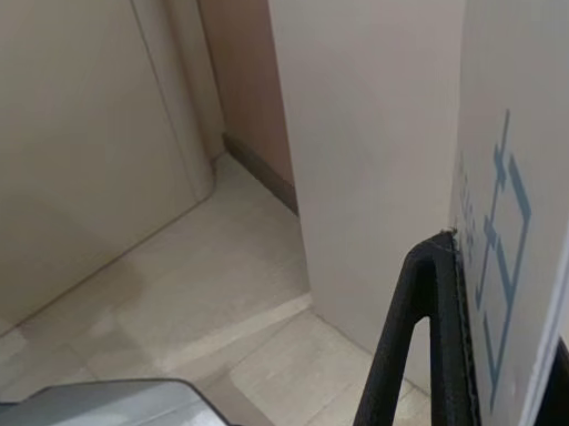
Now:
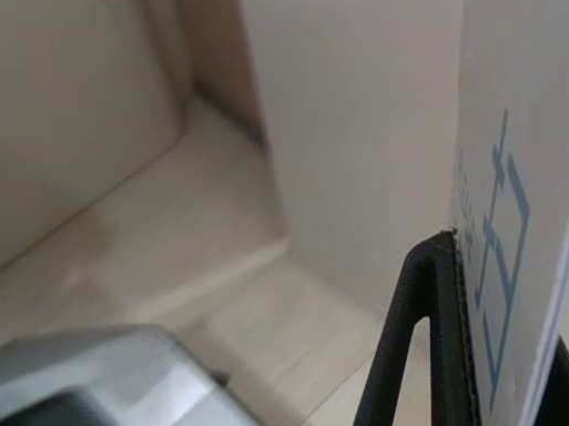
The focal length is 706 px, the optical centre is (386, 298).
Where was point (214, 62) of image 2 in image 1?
[246, 123]
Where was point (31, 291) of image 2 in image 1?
[60, 337]
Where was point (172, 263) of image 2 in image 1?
[197, 314]
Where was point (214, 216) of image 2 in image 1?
[239, 270]
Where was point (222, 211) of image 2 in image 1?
[247, 265]
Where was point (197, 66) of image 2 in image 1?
[229, 125]
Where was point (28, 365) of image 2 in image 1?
[58, 413]
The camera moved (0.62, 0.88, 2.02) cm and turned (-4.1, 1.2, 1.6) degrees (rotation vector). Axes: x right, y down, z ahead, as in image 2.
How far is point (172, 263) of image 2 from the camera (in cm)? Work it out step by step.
In image 1: (197, 314)
Lens distortion: small
Corrected for the turn = (197, 314) rotated by (4.1, -1.2, -1.6) degrees = (181, 269)
Disparity in x = 181 - 172 = 9 px, too small to triangulate
Estimated depth ~ 101.3 cm
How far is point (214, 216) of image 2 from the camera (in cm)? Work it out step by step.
In image 1: (239, 270)
Lens distortion: small
Corrected for the turn = (239, 270) rotated by (4.1, -1.2, -1.6) degrees = (221, 223)
Disparity in x = 221 - 214 = 7 px, too small to triangulate
Estimated depth ~ 104.6 cm
